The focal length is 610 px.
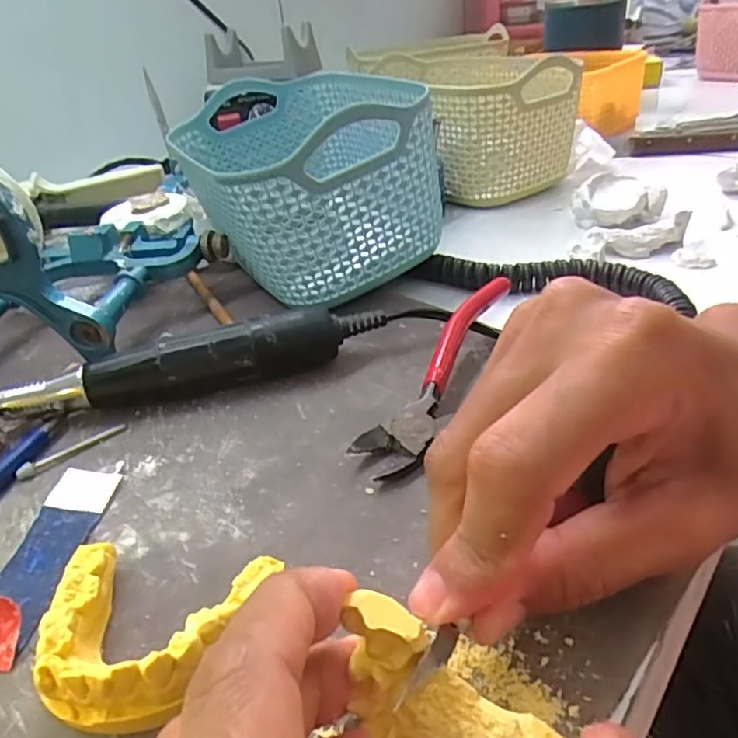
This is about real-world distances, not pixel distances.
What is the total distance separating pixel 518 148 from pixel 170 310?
258 mm

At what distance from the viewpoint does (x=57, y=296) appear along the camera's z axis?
0.28m

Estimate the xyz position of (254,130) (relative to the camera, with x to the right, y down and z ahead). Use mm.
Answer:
(-78, -163, 416)

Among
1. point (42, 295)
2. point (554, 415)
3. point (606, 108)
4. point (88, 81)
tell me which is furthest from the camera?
point (88, 81)

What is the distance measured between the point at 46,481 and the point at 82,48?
0.63 m

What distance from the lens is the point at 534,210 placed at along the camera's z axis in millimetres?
437

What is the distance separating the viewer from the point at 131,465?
23.4 centimetres

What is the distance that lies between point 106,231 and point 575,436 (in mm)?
336

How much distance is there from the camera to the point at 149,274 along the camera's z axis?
0.33m

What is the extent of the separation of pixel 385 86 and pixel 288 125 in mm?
101

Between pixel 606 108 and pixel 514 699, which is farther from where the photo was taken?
pixel 606 108

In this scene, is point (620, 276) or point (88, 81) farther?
point (88, 81)

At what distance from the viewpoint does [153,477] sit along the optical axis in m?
0.23

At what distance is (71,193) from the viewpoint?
0.49 metres

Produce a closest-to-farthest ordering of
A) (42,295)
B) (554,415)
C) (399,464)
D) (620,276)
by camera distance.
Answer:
(554,415) < (399,464) < (42,295) < (620,276)

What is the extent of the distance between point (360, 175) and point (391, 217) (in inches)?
1.22

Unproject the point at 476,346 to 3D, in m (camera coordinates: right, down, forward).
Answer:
(0.050, -0.010, 0.282)

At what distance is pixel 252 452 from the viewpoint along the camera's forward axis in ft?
0.77

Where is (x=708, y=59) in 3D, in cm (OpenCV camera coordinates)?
(43.9, -39.9, 79.0)

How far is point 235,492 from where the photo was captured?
0.21 m

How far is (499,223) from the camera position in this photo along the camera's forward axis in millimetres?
422

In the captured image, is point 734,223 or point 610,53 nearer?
point 734,223

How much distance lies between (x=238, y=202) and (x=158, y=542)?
161 millimetres
